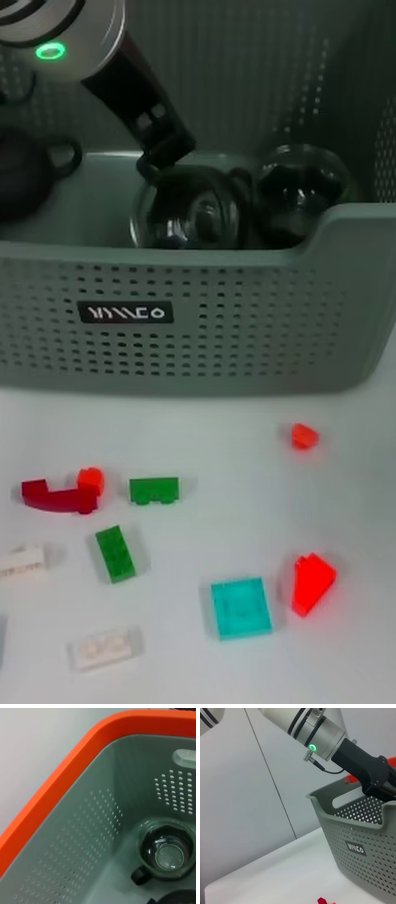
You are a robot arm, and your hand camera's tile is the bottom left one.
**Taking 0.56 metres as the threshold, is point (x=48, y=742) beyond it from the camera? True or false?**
false

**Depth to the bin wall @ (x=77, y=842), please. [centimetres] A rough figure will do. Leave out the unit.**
30

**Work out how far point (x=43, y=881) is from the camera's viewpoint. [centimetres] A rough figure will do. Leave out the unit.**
27

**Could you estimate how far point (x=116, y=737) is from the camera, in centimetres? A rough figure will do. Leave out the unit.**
27

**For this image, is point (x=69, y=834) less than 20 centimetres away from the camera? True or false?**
false

